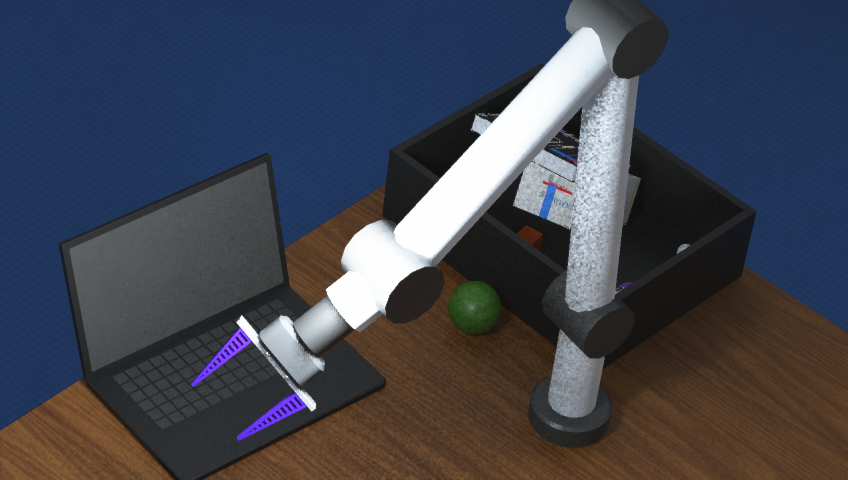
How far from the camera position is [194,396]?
354.5 cm

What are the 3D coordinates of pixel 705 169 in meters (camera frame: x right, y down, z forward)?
(0.522, -0.131, 5.189)

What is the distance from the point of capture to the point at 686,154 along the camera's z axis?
5.216 metres

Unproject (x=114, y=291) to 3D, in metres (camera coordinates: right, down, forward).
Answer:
(-0.391, 0.065, 3.531)

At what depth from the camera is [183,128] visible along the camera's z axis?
16.845 feet

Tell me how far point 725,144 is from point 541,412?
5.879ft

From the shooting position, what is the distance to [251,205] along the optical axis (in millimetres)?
3629

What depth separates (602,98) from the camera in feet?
10.428

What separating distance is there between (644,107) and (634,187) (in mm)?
1480

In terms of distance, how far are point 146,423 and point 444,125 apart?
625 millimetres

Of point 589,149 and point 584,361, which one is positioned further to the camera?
point 584,361

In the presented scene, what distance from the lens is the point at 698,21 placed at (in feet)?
18.118

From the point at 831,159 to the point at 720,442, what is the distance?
1.747 metres

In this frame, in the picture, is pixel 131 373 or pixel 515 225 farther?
pixel 515 225

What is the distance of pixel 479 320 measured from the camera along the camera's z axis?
3652 mm

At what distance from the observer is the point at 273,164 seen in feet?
16.679

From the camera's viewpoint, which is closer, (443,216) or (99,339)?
(443,216)

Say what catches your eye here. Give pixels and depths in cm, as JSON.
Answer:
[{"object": "laptop", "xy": [183, 311], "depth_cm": 361.3}]
